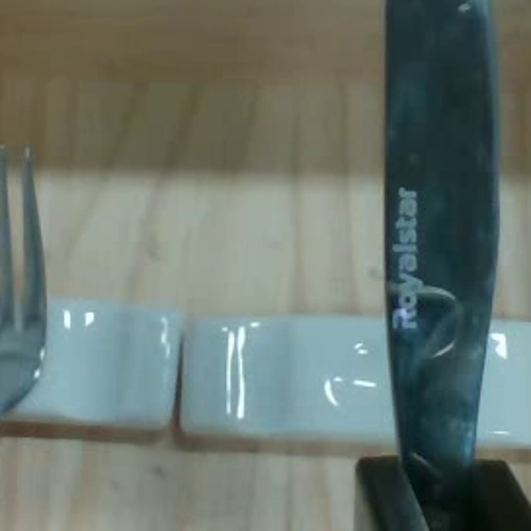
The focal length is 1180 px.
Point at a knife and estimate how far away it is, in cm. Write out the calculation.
Position in the image: (440, 34)
Edge pixels: (385, 199), (496, 199)
Apparent size = 496 − 385 = 111 px
Real size ≈ 1.6 cm
Depth = focal length × real size ÷ apparent size = 1180 × 1.6 ÷ 111 = 17.0 cm
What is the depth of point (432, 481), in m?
0.177
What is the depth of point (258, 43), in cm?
30.6
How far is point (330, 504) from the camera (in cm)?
29.3
